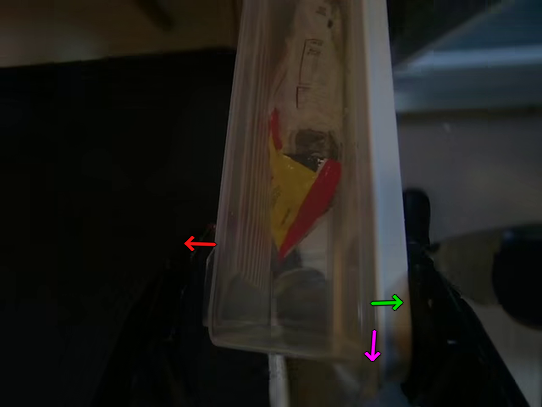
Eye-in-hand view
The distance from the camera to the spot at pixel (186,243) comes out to 96 millimeters.
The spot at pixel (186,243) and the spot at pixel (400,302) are 57 millimeters apart.
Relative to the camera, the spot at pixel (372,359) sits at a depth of 77 millimeters.
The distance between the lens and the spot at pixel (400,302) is 79 millimeters.
